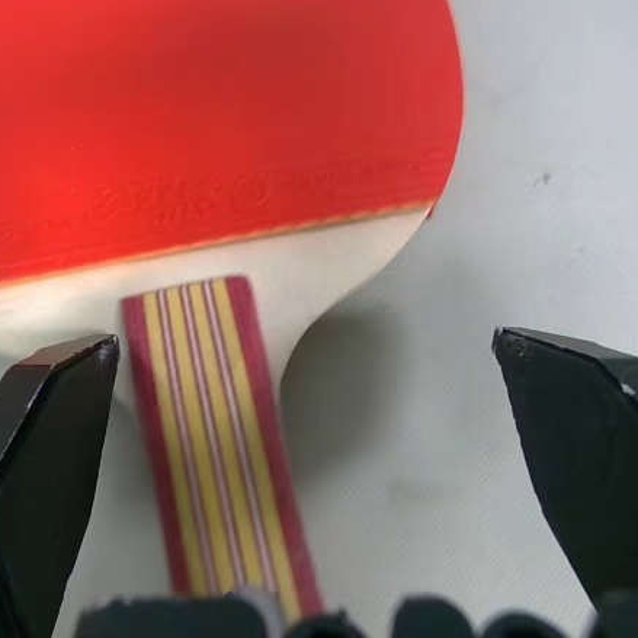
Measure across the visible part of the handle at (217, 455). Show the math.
Real size ≈ 2.5 cm
Edge pixels: (153, 470), (281, 441)
Apparent size = √((281 − 153)² + (470 − 441)²) = 131 px
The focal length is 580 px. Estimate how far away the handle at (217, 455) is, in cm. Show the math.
Distance from the camera = focal length × real size ÷ apparent size = 580 × 2.5 ÷ 131 = 11.1 cm
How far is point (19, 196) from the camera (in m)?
0.107
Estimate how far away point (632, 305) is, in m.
0.132
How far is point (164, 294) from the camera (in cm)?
10.3
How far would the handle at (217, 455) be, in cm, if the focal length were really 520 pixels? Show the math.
Distance from the camera = focal length × real size ÷ apparent size = 520 × 2.5 ÷ 131 = 9.9 cm
